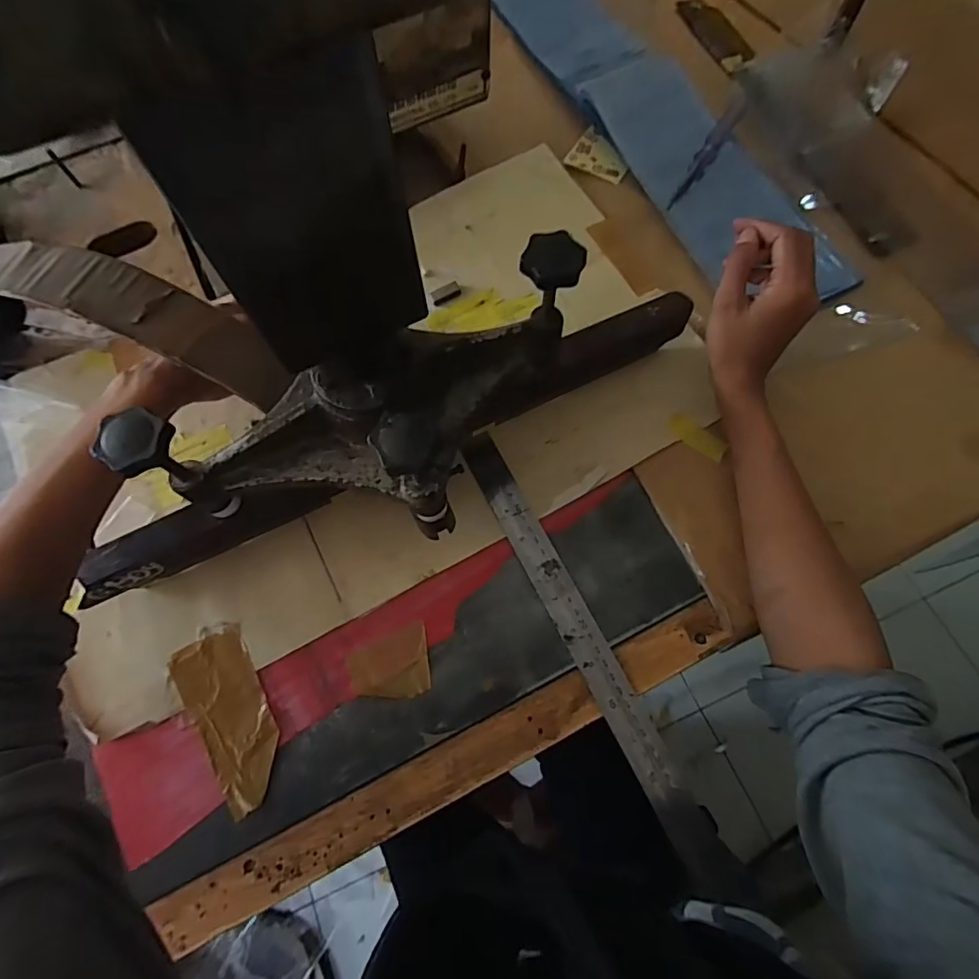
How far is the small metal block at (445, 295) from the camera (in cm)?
48.1
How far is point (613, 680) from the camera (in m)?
0.371
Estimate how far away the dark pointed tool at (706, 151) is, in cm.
50.6
